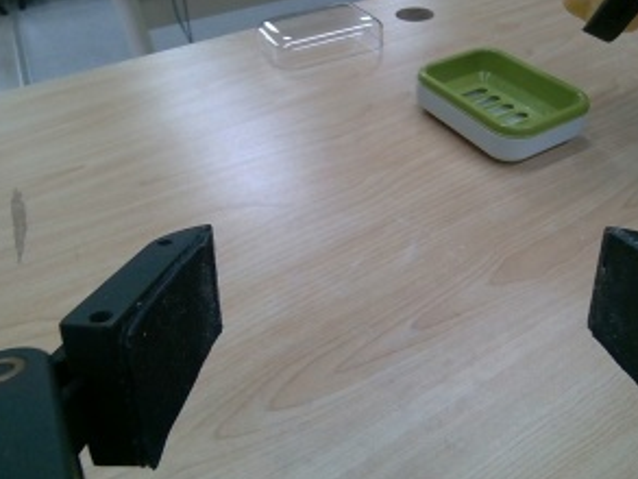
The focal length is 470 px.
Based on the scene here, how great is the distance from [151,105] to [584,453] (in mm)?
466

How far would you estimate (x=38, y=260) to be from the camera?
34.1 cm

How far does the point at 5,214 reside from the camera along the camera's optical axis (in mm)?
382

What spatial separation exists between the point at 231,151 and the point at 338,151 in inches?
3.65

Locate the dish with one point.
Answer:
[501,101]

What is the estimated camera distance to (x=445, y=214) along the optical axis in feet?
1.082

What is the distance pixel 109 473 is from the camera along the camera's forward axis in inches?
9.00

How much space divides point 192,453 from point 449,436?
0.405ft

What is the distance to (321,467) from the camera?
21.9 cm

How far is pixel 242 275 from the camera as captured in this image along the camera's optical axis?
0.310 metres

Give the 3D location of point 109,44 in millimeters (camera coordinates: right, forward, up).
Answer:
(-1084, 2562, 1018)

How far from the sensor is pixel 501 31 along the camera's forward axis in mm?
545

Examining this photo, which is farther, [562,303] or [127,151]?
[127,151]

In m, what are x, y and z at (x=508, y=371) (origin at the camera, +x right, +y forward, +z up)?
(0.100, 0.240, -0.069)

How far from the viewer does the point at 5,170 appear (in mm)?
425

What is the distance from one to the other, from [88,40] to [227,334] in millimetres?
2860

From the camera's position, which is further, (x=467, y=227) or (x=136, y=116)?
(x=136, y=116)

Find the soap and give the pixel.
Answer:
(593, 1)

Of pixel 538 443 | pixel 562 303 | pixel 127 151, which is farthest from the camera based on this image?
pixel 127 151
